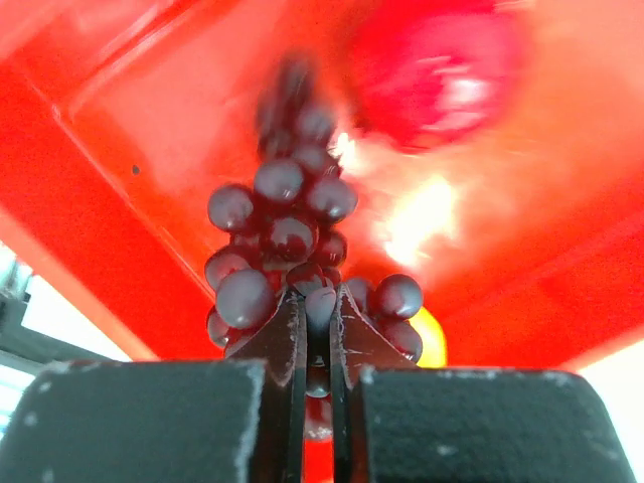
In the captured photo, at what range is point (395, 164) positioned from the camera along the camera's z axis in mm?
235

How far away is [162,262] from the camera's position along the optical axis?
0.236 meters

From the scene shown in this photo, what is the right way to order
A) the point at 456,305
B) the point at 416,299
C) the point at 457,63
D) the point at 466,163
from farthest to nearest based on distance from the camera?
the point at 456,305, the point at 466,163, the point at 457,63, the point at 416,299

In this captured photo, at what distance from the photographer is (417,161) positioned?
0.235 meters

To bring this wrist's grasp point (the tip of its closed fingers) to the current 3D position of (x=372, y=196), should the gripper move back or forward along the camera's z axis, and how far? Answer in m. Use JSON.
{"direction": "forward", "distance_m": 0.093}

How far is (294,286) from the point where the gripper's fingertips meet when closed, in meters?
0.025

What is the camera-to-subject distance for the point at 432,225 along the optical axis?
0.253 metres

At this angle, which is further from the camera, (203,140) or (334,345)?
(203,140)

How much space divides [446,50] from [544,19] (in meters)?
0.082

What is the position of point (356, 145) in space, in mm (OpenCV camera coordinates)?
(19, -55, 229)

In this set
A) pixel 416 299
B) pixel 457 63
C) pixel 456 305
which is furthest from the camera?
pixel 456 305

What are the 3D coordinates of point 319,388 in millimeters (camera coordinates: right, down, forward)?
(-1, 42, 110)

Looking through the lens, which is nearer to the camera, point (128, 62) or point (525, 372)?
point (525, 372)

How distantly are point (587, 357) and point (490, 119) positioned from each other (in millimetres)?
145

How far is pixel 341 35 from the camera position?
0.673ft

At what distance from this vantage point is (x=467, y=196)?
246mm

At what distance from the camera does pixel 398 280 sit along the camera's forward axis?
5.64 inches

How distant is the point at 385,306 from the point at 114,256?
0.488ft

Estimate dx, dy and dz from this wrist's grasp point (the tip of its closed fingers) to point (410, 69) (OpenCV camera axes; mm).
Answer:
(41, -95, 28)

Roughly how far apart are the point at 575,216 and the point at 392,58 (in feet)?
0.554

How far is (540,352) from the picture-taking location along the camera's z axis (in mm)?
231

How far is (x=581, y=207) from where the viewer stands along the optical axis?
0.253 metres

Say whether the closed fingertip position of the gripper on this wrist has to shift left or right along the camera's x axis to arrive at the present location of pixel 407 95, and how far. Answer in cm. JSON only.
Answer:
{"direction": "right", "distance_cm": 4.1}

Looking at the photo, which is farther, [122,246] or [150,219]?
[150,219]

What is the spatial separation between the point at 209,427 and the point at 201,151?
215mm

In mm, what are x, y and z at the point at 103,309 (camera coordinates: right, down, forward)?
(-105, 33, 183)

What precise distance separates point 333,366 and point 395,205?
0.595 ft
